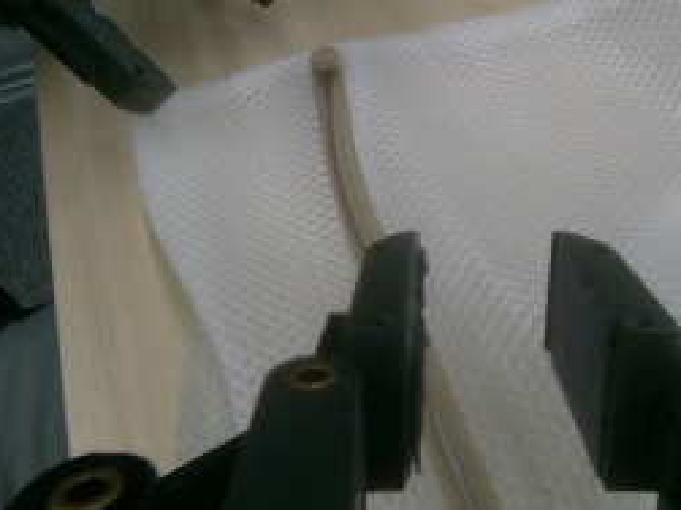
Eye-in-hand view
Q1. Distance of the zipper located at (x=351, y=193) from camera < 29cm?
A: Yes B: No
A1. A

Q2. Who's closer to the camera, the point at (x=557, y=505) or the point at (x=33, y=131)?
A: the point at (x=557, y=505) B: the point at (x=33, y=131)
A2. A

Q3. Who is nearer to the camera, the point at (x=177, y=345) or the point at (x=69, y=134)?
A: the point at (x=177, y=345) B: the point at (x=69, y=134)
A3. A

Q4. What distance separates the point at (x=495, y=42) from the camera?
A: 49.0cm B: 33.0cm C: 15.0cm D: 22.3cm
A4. D

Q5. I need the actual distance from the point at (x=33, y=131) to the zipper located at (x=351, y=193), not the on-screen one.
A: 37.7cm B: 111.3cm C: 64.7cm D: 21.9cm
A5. B

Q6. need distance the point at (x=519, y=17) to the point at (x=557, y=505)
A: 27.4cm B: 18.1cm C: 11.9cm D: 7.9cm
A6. B

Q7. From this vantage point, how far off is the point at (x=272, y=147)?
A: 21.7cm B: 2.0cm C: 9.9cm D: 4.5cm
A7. A

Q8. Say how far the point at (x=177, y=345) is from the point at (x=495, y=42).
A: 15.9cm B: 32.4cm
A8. A

